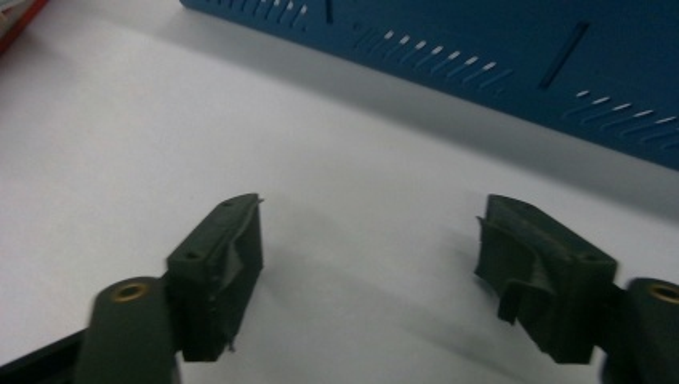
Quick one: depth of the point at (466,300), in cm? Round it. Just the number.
10

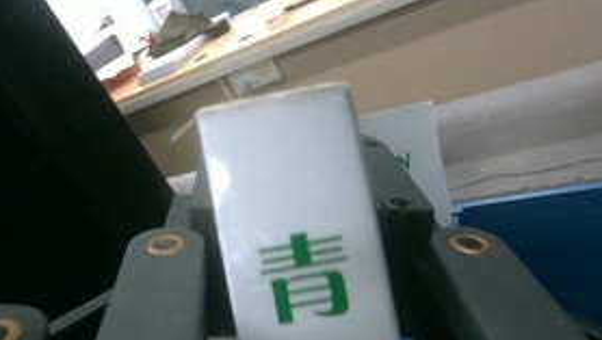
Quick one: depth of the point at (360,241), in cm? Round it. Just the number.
7

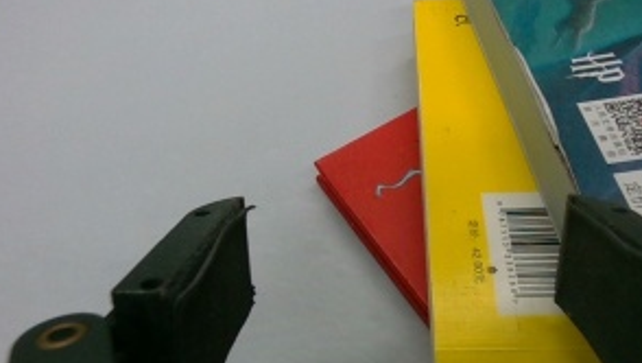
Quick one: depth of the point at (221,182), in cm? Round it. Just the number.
18

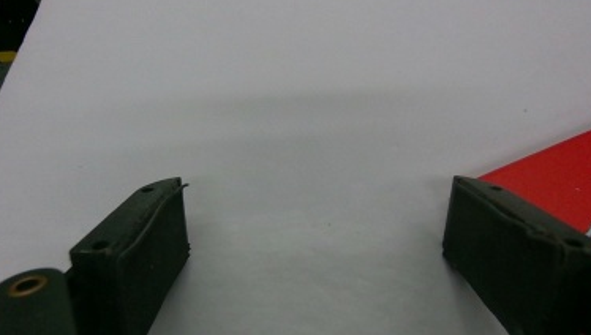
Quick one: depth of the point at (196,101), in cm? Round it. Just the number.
13

